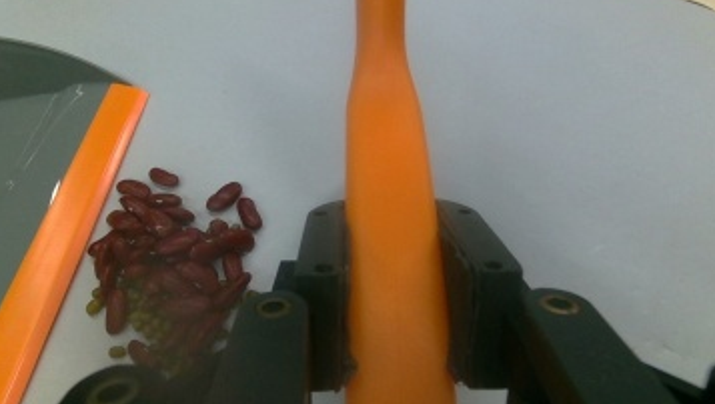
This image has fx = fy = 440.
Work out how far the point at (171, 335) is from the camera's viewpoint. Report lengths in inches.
5.8
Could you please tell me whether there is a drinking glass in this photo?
No, there is no drinking glass in this photo.
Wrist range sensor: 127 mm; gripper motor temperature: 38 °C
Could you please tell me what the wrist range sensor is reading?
The wrist range sensor is reading 127 mm.
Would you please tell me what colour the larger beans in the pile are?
The larger beans are dark red.
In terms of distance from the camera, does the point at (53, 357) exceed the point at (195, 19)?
No
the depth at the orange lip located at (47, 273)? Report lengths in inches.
6.4
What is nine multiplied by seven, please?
Sixty-three
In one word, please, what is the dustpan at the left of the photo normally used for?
Cleaning
